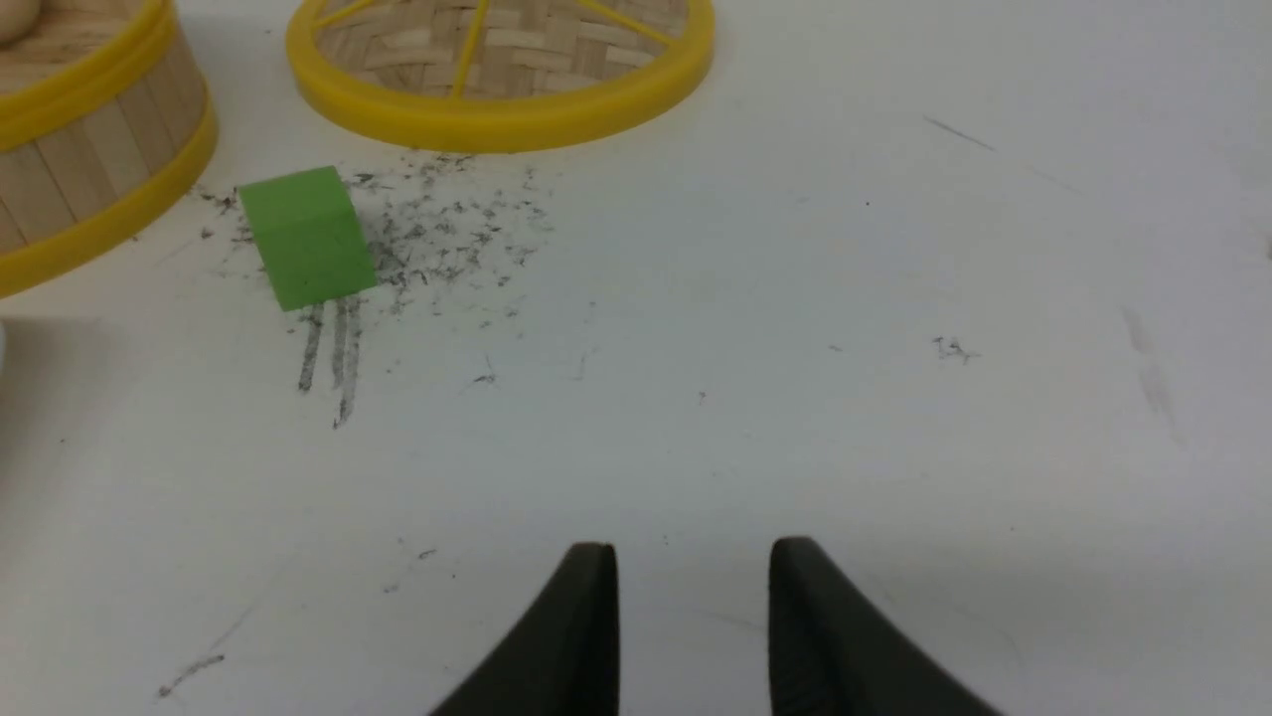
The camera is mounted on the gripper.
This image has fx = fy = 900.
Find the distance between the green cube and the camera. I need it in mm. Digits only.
309
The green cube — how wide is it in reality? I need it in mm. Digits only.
34
